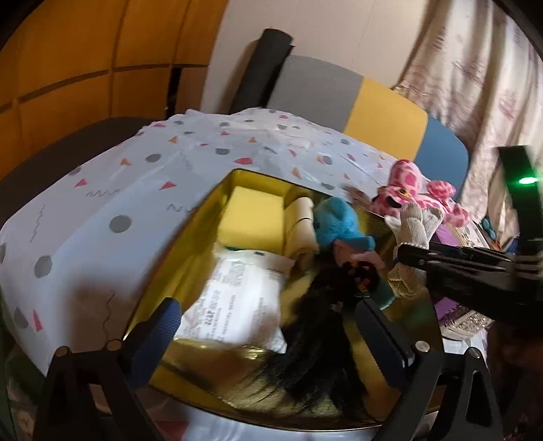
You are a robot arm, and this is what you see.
Note to self: check how much farther pixel [227, 111] is from the camera than pixel [201, 361]. I need it in cm. Just the number. Answer: 111.9
Determine whether pixel [97, 251] is positioned farther from the camera than pixel [321, 149]. Yes or no? Answer: No.
From the camera, how far is pixel [197, 144]? I need it in cm. Just the number. Answer: 43.8
